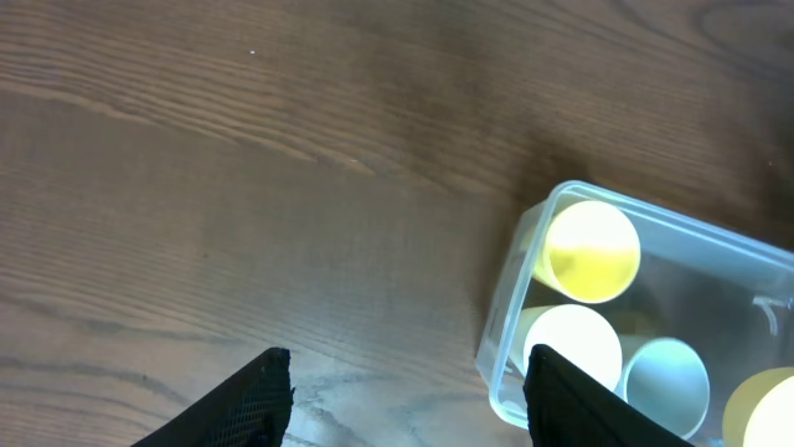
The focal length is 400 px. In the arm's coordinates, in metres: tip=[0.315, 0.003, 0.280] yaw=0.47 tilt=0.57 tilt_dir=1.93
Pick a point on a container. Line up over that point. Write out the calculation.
Container: pixel (707, 297)
Spot straight below the gripper: (376, 293)
Gap right in the picture ≈ 0.330 m
Gap up in the picture ≈ -0.001 m
Picture right, in the arm's axes = (cos(yaw), sin(yaw)) = (cos(0.47), sin(0.47)) = (0.892, 0.453)
Picture up, in the arm's axes = (-sin(yaw), cos(yaw)) = (-0.453, 0.892)
Move = gap right × picture right + gap up × picture up = 0.330 × (0.892, 0.453) + (-0.001) × (-0.453, 0.892) = (0.295, 0.149) m
New position = tip + move = (0.315, 0.003) + (0.295, 0.149) = (0.610, 0.152) m
Distance to move = √(0.295² + 0.149²) = 0.330 m
Lined up before the move (within 0.02 m)? 0.330 ≥ 0.02, so no
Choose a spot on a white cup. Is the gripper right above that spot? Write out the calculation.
White cup: pixel (663, 386)
Spot straight below the gripper: (376, 293)
Gap right in the picture ≈ 0.237 m
Gap up in the picture ≈ -0.071 m
Picture right, in the arm's axes = (cos(yaw), sin(yaw)) = (cos(0.47), sin(0.47)) = (0.892, 0.453)
Picture up, in the arm's axes = (-sin(yaw), cos(yaw)) = (-0.453, 0.892)
Move = gap right × picture right + gap up × picture up = 0.237 × (0.892, 0.453) + (-0.071) × (-0.453, 0.892) = (0.244, 0.044) m
New position = tip + move = (0.315, 0.003) + (0.244, 0.044) = (0.559, 0.047) m
Distance to move = √(0.244² + 0.044²) = 0.248 m
Lined up (within 0.02 m)? 0.248 ≥ 0.02, so no
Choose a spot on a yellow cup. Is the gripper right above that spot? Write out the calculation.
Yellow cup: pixel (588, 258)
Spot straight below the gripper: (376, 293)
Gap right in the picture ≈ 0.173 m
Gap up in the picture ≈ 0.033 m
Picture right, in the arm's axes = (cos(yaw), sin(yaw)) = (cos(0.47), sin(0.47)) = (0.892, 0.453)
Picture up, in the arm's axes = (-sin(yaw), cos(yaw)) = (-0.453, 0.892)
Move = gap right × picture right + gap up × picture up = 0.173 × (0.892, 0.453) + 0.033 × (-0.453, 0.892) = (0.139, 0.108) m
New position = tip + move = (0.315, 0.003) + (0.139, 0.108) = (0.454, 0.111) m
Distance to move = √(0.139² + 0.108²) = 0.176 m
Lined up (within 0.02 m)? 0.176 ≥ 0.02, so no
